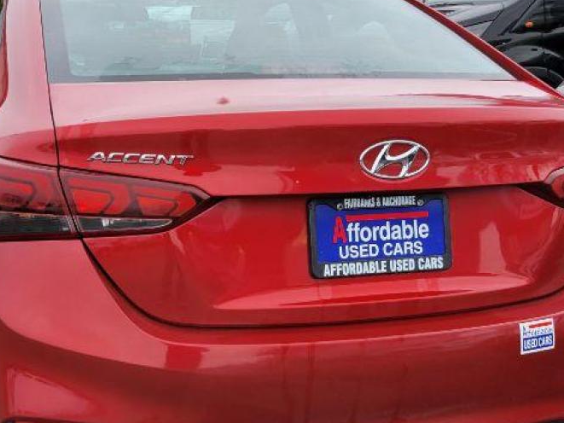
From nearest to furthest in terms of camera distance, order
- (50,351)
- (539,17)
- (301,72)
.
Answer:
(50,351) < (301,72) < (539,17)

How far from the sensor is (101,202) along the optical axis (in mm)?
1918

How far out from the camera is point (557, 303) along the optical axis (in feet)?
7.45

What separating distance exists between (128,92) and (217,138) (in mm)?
322

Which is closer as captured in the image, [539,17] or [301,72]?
[301,72]

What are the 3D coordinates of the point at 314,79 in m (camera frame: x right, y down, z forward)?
(0.08, -0.33, 2.39)

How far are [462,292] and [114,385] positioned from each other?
0.81 metres

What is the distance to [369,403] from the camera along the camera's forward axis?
207 centimetres

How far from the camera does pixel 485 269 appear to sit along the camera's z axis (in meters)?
2.19

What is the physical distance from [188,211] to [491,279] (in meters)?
0.74

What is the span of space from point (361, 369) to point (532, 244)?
535mm

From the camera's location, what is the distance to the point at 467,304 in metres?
2.15

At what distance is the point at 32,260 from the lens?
1.94 m

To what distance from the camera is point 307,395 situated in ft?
6.60

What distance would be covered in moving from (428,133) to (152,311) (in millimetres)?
727

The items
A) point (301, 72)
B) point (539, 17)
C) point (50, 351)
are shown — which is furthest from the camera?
point (539, 17)

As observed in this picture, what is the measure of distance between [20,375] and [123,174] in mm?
480

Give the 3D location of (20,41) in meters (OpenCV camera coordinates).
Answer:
(-0.70, -0.45, 2.45)

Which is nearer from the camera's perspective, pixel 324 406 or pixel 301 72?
pixel 324 406

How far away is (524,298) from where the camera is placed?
2.23 m

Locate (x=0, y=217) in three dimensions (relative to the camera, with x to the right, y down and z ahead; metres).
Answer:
(-0.60, 0.01, 1.96)

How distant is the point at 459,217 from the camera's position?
84.6 inches
